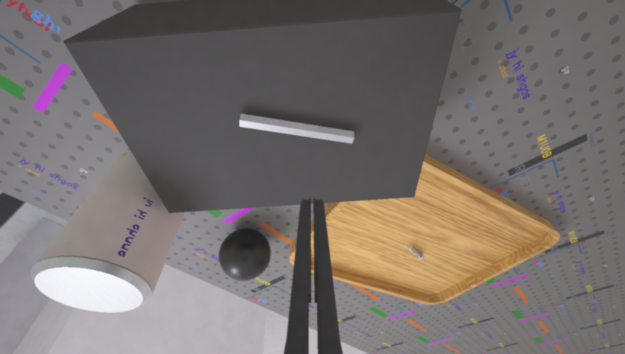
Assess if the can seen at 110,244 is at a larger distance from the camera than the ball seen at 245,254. No
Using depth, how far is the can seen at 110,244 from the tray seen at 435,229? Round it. Around 0.32 metres
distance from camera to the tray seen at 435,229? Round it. Around 0.34 metres
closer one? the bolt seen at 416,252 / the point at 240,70 The point at 240,70
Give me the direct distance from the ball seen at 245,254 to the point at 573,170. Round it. Around 0.34 metres
